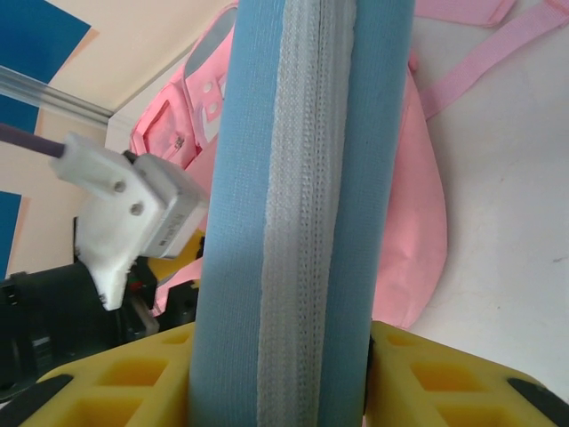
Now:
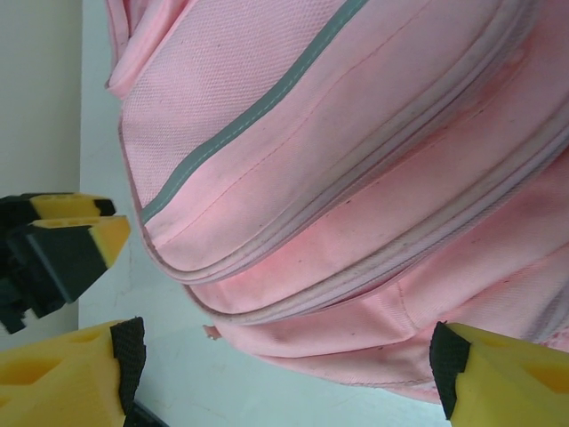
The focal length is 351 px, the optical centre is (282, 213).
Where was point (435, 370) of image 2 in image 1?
on the gripper
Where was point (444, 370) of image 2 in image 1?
on the gripper
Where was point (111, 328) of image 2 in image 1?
on the gripper
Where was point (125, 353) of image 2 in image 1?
on the gripper
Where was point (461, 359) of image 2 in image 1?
on the gripper
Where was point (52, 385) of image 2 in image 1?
on the gripper
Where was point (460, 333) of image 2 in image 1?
on the gripper
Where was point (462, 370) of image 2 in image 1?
on the gripper
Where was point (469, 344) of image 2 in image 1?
on the gripper
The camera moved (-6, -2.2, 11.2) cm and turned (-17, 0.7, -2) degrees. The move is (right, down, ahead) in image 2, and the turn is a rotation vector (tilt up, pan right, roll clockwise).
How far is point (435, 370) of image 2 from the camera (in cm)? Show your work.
Same point in image 1: it moves with the camera, so can't triangulate
Depth by eye ≈ 9.2 cm
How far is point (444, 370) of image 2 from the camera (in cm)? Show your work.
Same point in image 1: it moves with the camera, so can't triangulate
Depth by eye ≈ 8.8 cm
